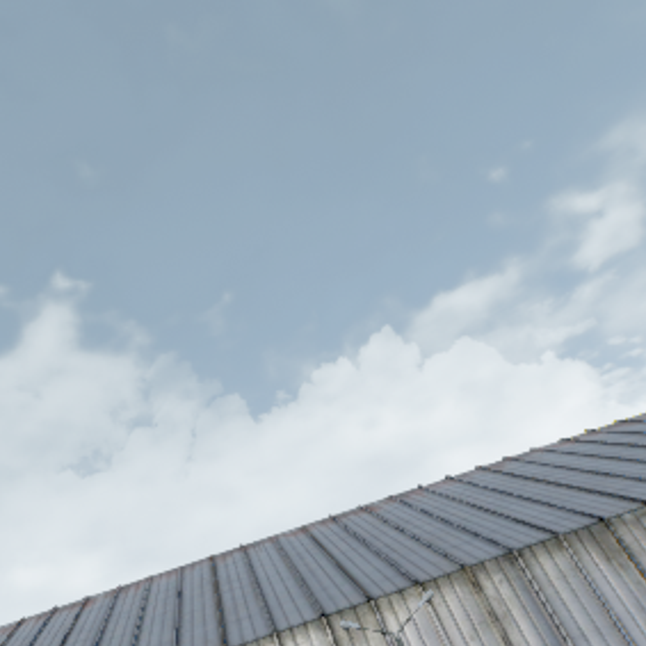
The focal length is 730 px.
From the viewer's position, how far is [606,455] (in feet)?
97.6

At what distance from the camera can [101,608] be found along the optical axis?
27919mm

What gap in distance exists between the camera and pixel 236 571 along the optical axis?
27715 mm

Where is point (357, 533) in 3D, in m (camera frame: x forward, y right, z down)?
(28.50, 1.25, 8.57)

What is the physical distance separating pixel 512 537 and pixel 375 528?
23.9 feet

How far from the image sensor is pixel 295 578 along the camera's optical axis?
24.4 m

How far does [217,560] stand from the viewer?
3065 centimetres

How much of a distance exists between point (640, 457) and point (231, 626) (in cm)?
1638

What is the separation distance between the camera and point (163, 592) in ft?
90.9

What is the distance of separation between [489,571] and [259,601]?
7.45 m

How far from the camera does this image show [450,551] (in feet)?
74.4

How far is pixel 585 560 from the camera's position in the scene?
20.8 metres

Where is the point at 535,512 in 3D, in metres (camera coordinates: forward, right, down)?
(24.41, 6.90, 6.50)

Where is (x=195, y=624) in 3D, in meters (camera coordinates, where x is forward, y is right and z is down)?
(22.34, -4.18, 9.87)

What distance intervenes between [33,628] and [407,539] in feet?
51.6

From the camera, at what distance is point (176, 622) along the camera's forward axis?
74.8ft

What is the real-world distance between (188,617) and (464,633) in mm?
9338

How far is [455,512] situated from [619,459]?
6.52 m
